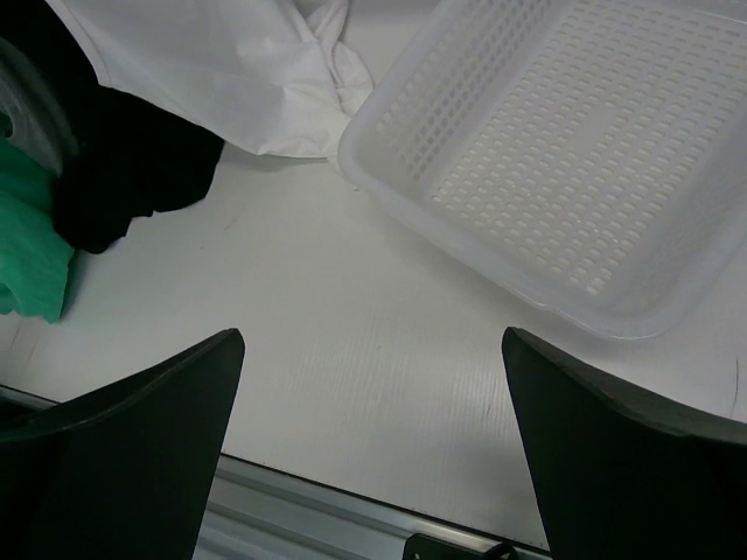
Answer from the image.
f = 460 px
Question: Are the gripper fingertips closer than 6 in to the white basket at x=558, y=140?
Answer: No.

